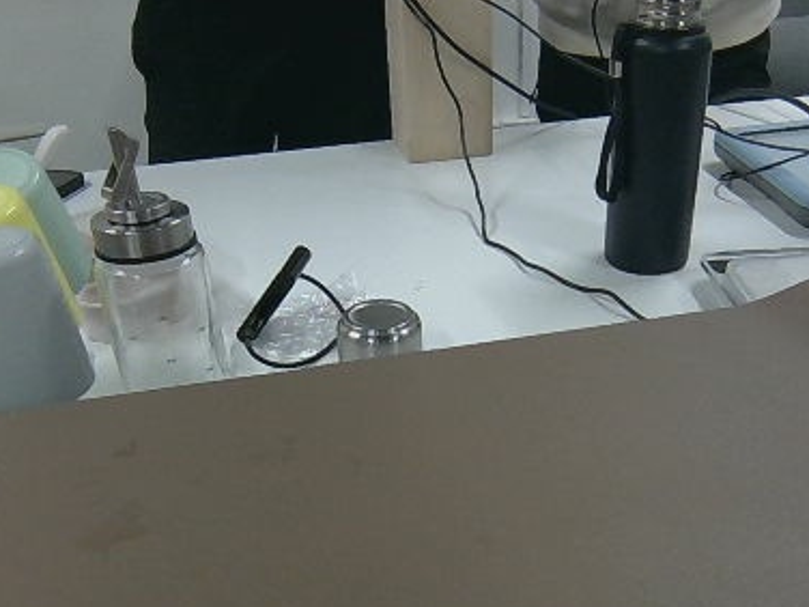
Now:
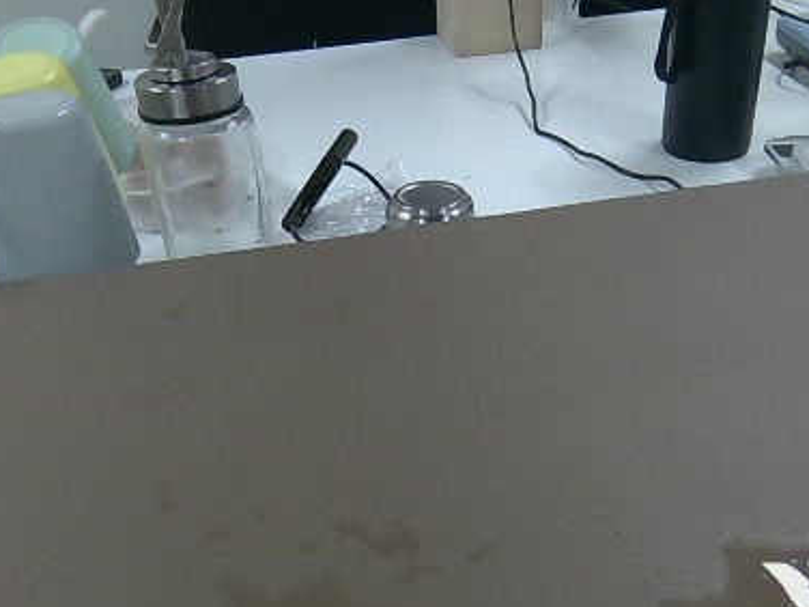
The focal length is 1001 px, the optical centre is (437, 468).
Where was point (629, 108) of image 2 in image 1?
[574, 218]
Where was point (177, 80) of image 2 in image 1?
[132, 222]
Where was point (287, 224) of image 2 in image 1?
[241, 336]
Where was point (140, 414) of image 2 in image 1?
[88, 560]
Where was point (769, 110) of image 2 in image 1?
[706, 222]
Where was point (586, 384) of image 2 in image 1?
[518, 529]
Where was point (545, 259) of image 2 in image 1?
[483, 396]
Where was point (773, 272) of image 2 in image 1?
[697, 412]
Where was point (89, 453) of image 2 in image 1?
[36, 602]
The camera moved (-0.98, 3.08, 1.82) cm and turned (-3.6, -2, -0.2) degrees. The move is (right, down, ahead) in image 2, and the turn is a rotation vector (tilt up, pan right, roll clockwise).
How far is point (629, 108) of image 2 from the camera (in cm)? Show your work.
In image 1: (574, 218)
Lens distortion: small
Corrected for the turn = (574, 218) rotated by (3.6, 2, 0.2) degrees = (614, 149)
Disparity in y = 149 - 108 = 41 px
Pixels from centre = 149 - 468 = -319 px
Depth = (focal length · move down - pixels from centre · move ahead) / disparity = (1001 · 3.08 - (-319) · 1.82) / 41 = (3083.08 - (-580.58)) / 41 = 3663.66 / 41 = 89.4 cm
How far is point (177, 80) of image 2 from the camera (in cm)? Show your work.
In image 1: (132, 222)
Lens distortion: small
Corrected for the turn = (132, 222) rotated by (3.6, 2, 0.2) degrees = (166, 156)
Disparity in y = 156 - 80 = 76 px
Pixels from centre = 156 - 468 = -312 px
Depth = (focal length · move down - pixels from centre · move ahead) / disparity = (1001 · 3.08 - (-312) · 1.82) / 76 = (3083.08 - (-567.84)) / 76 = 3650.92 / 76 = 48.0 cm
